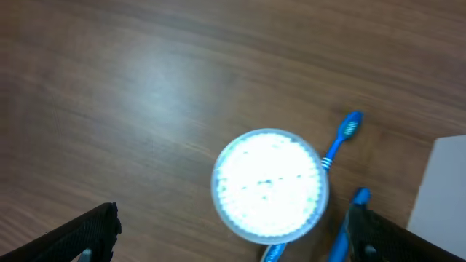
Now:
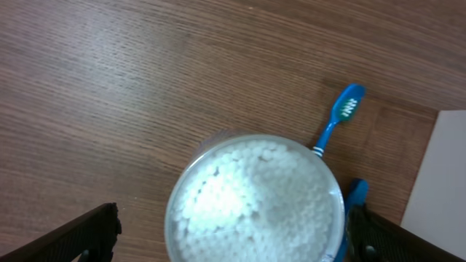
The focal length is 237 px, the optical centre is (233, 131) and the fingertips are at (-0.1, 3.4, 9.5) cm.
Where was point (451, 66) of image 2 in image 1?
[445, 103]
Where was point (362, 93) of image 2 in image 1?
[361, 117]
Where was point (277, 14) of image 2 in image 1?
[297, 61]
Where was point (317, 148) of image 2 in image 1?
[326, 158]
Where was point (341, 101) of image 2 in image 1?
[345, 123]
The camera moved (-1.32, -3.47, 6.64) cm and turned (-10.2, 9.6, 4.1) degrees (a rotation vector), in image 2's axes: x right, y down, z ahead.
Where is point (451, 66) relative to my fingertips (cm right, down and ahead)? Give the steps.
Same point in image 1: (445, 103)
Lens distortion: small
With the camera's turn undone = (445, 103) rotated by (10.2, -9.6, -4.1) degrees = (385, 52)
Parallax in x = 385 − 451 = -66 px
Pixels from centre = 385 − 233 = 152 px
Depth = (focal length × move right − pixels from centre × move ahead) / parallax = (237 × (-1.32) − 152 × 6.64) / (-66) = (-312.84 − 1009.28) / (-66) = -1322.12 / (-66) = 20.0 cm
Right of the camera ≈ 18.7 cm
Down from the camera ≈ -5.6 cm
Offset = (right, down, depth) − fingertips = (18.7, -5.6, 20.0) − (-0.1, 3.4, 9.5) = (18.8, -9.0, 10.5) cm
Between the fingers? no
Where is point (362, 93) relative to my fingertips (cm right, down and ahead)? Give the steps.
Same point in image 1: (361, 117)
Lens distortion: small
With the camera's turn undone = (361, 117) rotated by (10.2, -9.6, -4.1) degrees = (314, 69)
Parallax in x = 314 − 362 = -48 px
Pixels from centre = 314 − 233 = 81 px
Depth = (focal length × move right − pixels from centre × move ahead) / parallax = (237 × (-1.32) − 81 × 6.64) / (-48) = (-312.84 − 537.84) / (-48) = -850.68 / (-48) = 17.7 cm
Right of the camera ≈ 9.8 cm
Down from the camera ≈ -2.9 cm
Offset = (right, down, depth) − fingertips = (9.8, -2.9, 17.7) − (-0.1, 3.4, 9.5) = (9.9, -6.3, 8.2) cm
Between the fingers? no
